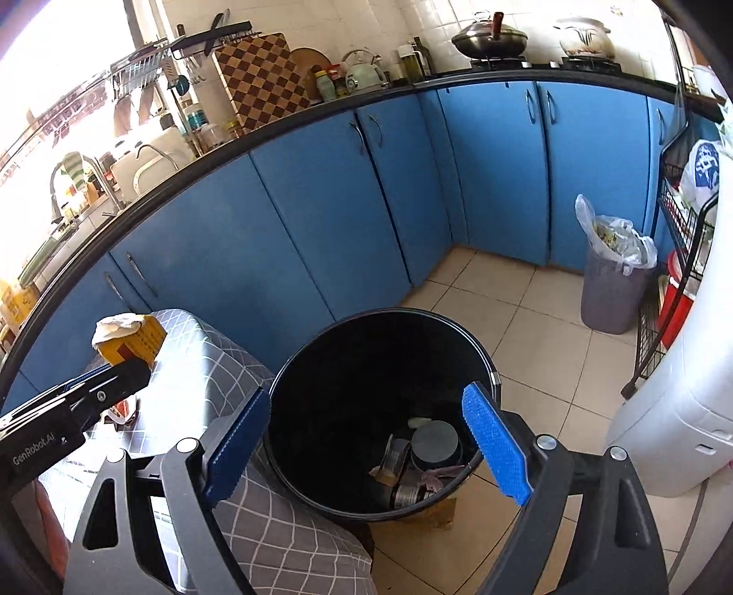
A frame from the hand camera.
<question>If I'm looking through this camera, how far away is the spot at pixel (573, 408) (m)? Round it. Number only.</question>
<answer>0.59</answer>
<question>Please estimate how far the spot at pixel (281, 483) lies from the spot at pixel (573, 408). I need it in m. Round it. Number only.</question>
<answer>0.77</answer>
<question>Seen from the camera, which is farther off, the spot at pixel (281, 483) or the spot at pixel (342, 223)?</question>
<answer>spot at pixel (342, 223)</answer>
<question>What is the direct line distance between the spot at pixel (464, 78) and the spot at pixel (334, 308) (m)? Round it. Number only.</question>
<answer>0.91</answer>
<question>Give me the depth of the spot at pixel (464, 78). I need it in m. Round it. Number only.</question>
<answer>0.67</answer>
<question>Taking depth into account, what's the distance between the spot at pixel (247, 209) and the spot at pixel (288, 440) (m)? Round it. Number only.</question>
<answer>0.52</answer>
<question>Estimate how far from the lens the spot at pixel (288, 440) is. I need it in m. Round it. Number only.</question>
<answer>0.27</answer>
